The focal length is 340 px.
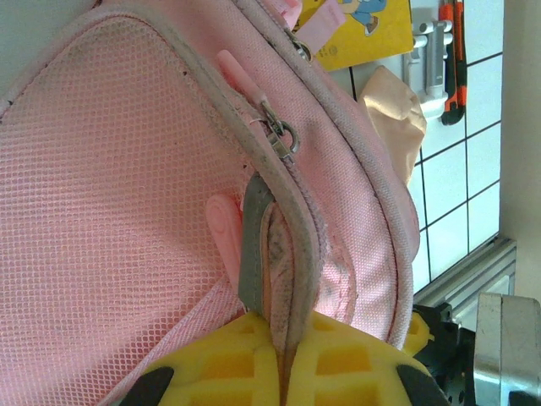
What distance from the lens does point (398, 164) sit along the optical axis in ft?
1.180

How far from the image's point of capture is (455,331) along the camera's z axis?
21.0cm

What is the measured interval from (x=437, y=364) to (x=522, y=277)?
1.967 feet

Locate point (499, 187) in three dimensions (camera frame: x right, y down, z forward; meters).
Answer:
(0.392, -0.030, 0.564)

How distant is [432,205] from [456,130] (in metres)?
0.110

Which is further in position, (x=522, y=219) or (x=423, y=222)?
(x=522, y=219)

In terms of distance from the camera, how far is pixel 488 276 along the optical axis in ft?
2.003

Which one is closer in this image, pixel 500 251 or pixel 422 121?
pixel 422 121

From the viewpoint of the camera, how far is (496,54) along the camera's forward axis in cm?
47.5

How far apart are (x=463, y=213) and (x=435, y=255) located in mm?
83

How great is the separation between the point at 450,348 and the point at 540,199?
0.518 meters

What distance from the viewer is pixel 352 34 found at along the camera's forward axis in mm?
322

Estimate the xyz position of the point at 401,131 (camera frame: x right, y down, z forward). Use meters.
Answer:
(0.144, -0.080, 0.363)

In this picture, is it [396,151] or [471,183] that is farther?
[471,183]

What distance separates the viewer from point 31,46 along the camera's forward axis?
0.706 ft

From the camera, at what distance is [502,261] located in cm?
62.6

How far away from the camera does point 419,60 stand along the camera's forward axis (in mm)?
382

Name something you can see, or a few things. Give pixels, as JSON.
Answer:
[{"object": "backpack", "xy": [109, 211]}]
